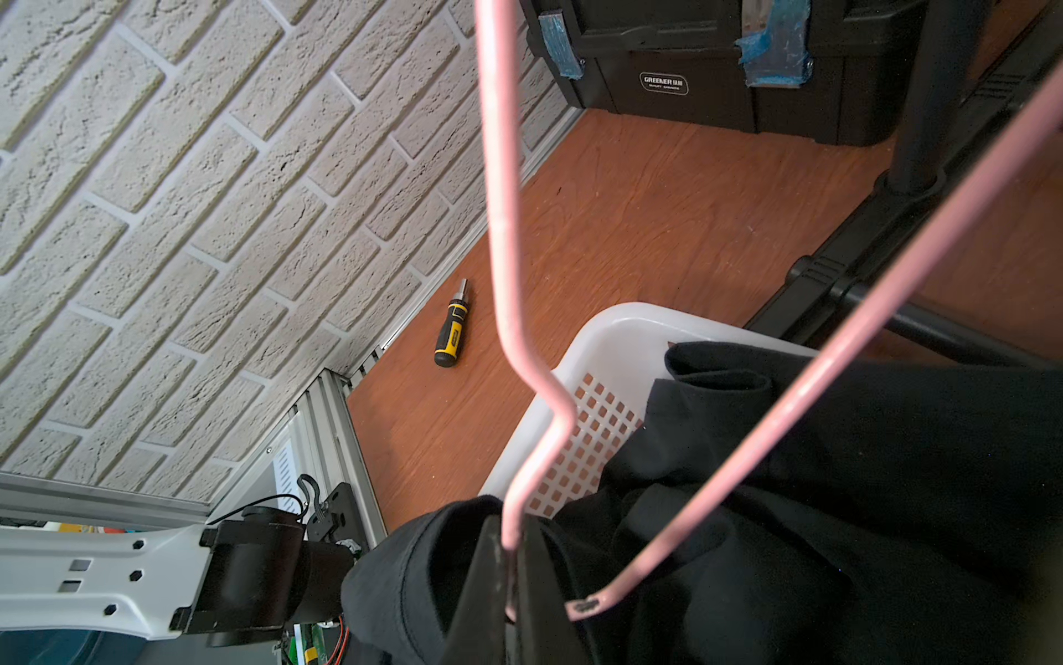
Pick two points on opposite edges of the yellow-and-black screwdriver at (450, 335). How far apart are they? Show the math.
Real size ~ 11.6 cm
Edges: (443, 367), (465, 279)
Size in the image = sqrt((465 - 443)**2 + (367 - 279)**2) = 91 px
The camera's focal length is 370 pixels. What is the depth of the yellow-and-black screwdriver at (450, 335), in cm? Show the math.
Depth = focal length * real size / size in the image = 370 * 11.6 / 91 = 47.2 cm
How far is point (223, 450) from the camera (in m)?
0.596
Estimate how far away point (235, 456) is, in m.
0.611
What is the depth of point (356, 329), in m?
0.619
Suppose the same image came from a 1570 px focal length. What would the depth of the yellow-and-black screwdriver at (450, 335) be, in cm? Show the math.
Depth = focal length * real size / size in the image = 1570 * 11.6 / 91 = 200.1 cm
